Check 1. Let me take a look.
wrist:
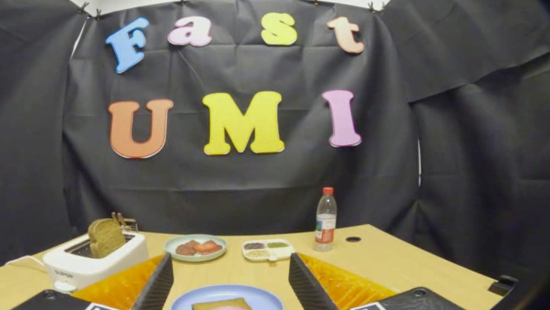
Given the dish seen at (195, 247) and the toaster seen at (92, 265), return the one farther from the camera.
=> dish
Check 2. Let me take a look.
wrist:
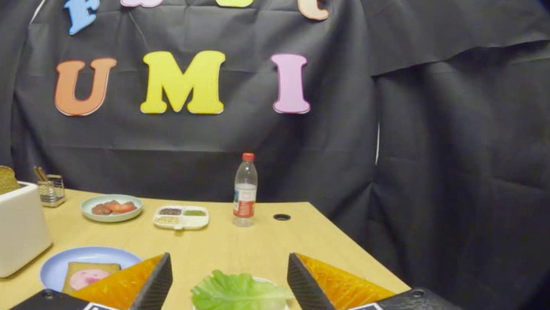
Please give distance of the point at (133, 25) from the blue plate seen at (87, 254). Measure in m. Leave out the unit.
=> 1.066
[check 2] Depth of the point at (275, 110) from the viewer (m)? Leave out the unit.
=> 0.996
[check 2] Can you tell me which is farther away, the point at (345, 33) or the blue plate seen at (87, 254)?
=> point at (345, 33)
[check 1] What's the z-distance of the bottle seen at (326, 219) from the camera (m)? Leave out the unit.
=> 0.699
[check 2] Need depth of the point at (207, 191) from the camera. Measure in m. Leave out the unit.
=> 0.963
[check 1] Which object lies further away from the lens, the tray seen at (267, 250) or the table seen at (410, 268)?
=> tray
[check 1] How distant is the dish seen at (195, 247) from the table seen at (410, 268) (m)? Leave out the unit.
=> 0.647
